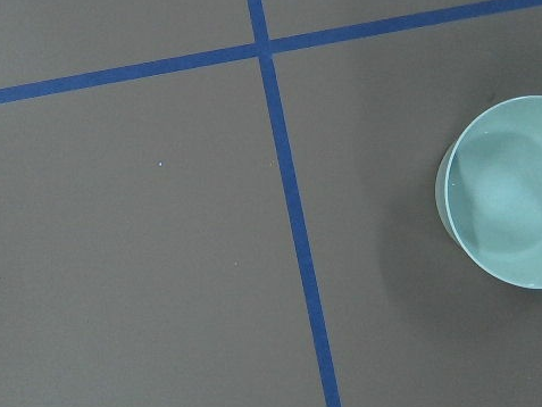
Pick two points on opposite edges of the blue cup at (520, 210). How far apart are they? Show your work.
True span ~ 12.6 cm
Endpoints: (520, 97), (520, 285)
Span in pixels = 285 - 97 = 188 px
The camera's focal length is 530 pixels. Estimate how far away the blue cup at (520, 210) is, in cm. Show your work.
Distance from the camera = focal length * true span / span in pixels = 530 * 12.6 / 188 = 35.5 cm
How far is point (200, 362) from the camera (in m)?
0.37
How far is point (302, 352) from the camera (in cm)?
37.3
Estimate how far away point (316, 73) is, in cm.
37.9
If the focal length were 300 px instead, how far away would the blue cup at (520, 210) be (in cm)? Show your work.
Distance from the camera = focal length * true span / span in pixels = 300 * 12.6 / 188 = 20.1 cm
